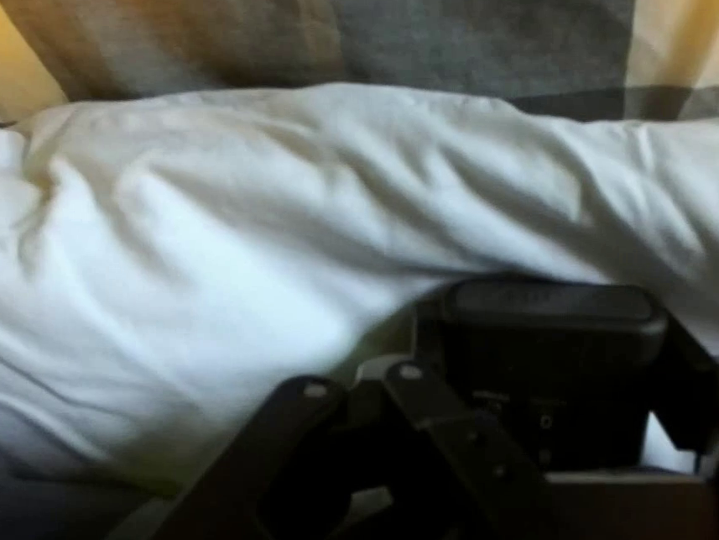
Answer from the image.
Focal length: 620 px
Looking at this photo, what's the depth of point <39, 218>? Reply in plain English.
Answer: The camera is 14.9 cm from point <39, 218>.
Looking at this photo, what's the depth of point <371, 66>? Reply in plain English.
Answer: The camera is 15.8 cm from point <371, 66>.
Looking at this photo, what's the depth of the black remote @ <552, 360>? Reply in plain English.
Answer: The camera is 13.6 cm from the black remote @ <552, 360>.
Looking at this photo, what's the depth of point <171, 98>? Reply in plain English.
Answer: The camera is 16.0 cm from point <171, 98>.
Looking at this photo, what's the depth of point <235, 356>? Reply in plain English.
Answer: The camera is 15.0 cm from point <235, 356>.
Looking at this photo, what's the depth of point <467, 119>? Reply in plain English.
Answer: The camera is 14.0 cm from point <467, 119>.
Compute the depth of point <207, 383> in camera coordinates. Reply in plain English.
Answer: It's roughly 15.1 cm from the lens.
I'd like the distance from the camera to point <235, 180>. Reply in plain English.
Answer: Its depth is about 14.6 cm.
